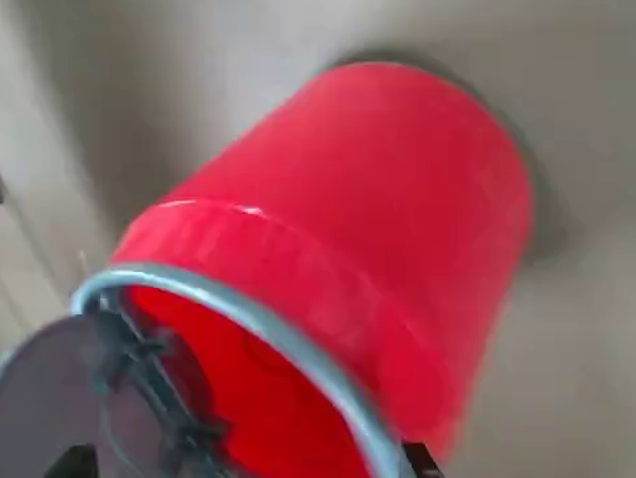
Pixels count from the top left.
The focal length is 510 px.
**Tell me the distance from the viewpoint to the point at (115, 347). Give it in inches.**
Approximately 8 inches.

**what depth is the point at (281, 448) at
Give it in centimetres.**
Approximately 27 centimetres.

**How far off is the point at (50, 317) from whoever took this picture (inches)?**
Approximately 29 inches.

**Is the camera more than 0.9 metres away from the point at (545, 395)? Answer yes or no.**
No.

